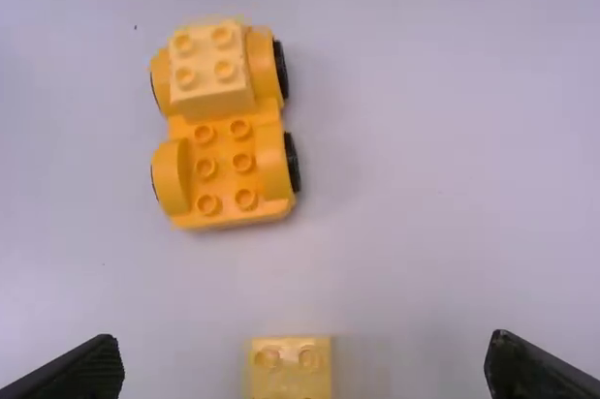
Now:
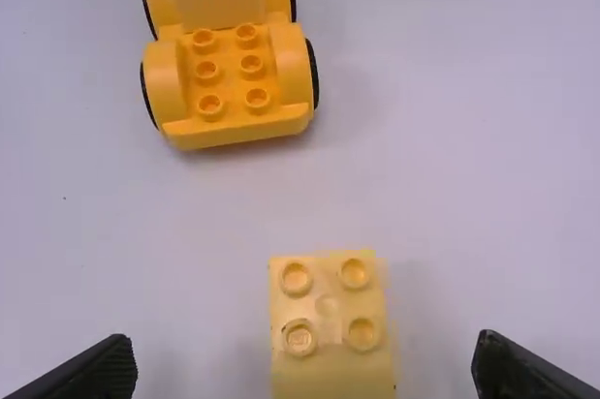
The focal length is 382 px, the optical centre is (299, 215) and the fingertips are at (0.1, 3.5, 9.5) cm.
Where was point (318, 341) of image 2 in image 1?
out of view
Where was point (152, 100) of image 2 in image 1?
[160, 197]
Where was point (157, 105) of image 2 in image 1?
[164, 202]
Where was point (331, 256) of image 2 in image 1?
[293, 346]
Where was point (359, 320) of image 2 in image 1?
[307, 398]
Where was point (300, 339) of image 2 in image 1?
out of view
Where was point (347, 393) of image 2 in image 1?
out of view
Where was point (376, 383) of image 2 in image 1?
out of view
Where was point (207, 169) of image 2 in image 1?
[211, 240]
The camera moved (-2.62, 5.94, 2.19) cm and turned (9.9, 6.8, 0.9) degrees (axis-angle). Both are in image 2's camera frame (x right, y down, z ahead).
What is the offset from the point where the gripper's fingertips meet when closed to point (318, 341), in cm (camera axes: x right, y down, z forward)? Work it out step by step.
Same point in image 1: out of view, so can't triangulate
Estimated depth ≈ 9.6 cm
Right of the camera = (x − centre x) × depth / focal length = (318 − 299) × 9.6 / 382 = 0.5 cm
Down from the camera = (y − centre y) × depth / focal length = (341 − 215) × 9.6 / 382 = 3.2 cm
From the fingertips = (right, down, depth) − fingertips = (0.5, 3.2, 9.6) − (0.1, 3.5, 9.5) = (0.4, -0.3, 0.1) cm
Between the fingers? yes
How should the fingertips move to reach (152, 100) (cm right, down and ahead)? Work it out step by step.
Same point in image 1: (160, 197)
Lens distortion: small
Corrected for the turn = (160, 197) rotated by (-9.9, -6.8, -0.9) degrees = (105, 267)
Disparity in y = 267 − 100 = 167 px
Pixels from centre = 267 − 215 = 52 px
Depth = (focal length × move down − pixels from centre × move ahead) / disparity = (382 × 5.94 − 52 × 2.19) / 167 = (2269.08 − 113.88) / 167 = 2155.2 / 167 = 12.9 cm
Right of the camera = (x − centre x) × depth / focal length = (152 − 299) × 12.9 / 382 = -5.0 cm
Down from the camera = (y − centre y) × depth / focal length = (100 − 215) × 12.9 / 382 = -3.9 cm
From the fingertips = (right, down, depth) − fingertips = (-5.0, -3.9, 12.9) − (0.1, 3.5, 9.5) = (-5.1, -7.4, 3.4) cm
Between the fingers? no
